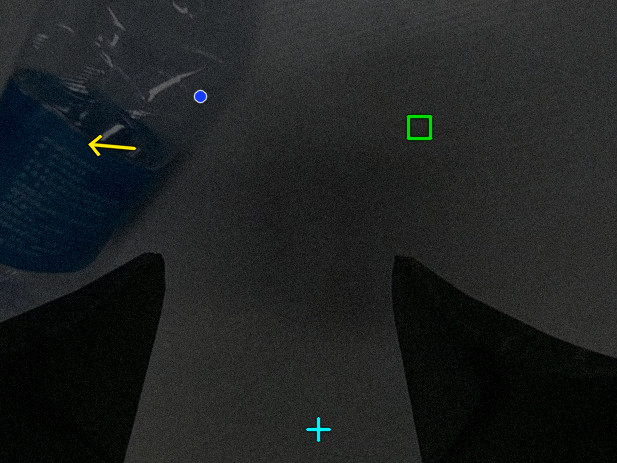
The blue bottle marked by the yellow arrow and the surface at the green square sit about 13.3 centimeters from each other.
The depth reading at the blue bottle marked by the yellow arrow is 17.9 centimeters.
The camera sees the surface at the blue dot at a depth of 21.8 centimeters.
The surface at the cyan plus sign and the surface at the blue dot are 19.2 centimeters apart.
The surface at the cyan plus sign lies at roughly 28.2 centimeters from the camera.
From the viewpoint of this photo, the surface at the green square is 21.0 centimeters away.
